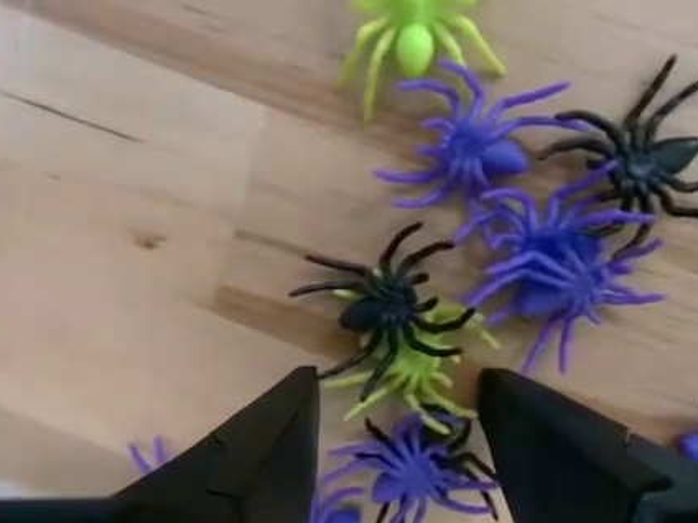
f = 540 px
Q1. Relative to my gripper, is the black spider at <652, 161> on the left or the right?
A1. right

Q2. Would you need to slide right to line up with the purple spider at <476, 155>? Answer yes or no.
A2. yes

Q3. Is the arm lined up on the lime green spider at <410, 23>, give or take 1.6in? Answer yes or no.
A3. no

